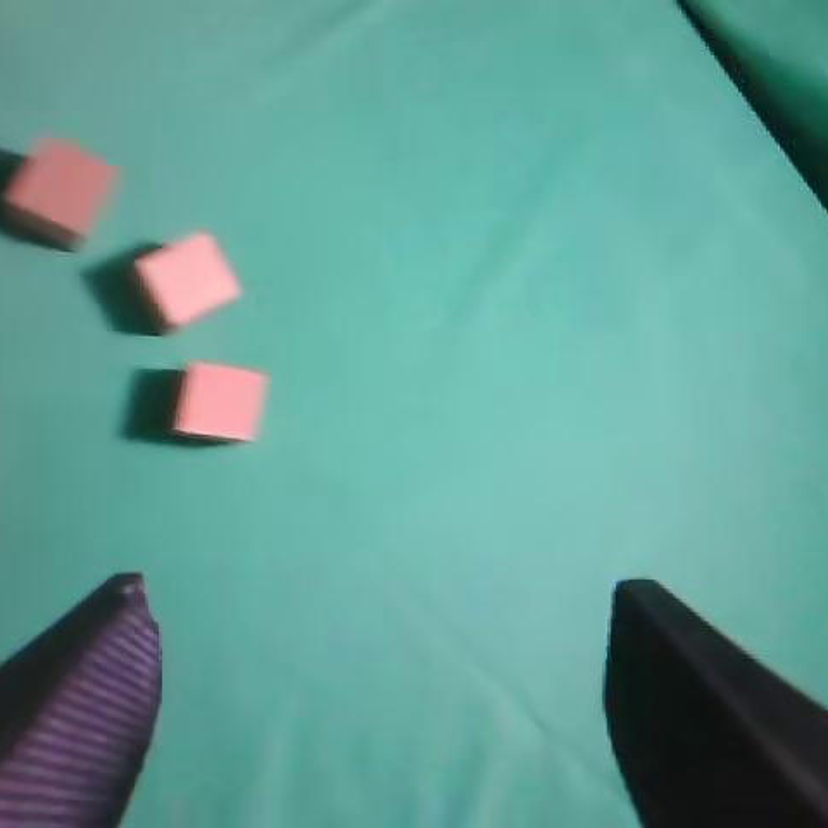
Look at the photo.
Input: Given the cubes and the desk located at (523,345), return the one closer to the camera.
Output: The cubes are in front.
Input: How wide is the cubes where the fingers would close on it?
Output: Around 3.7cm, I'd say.
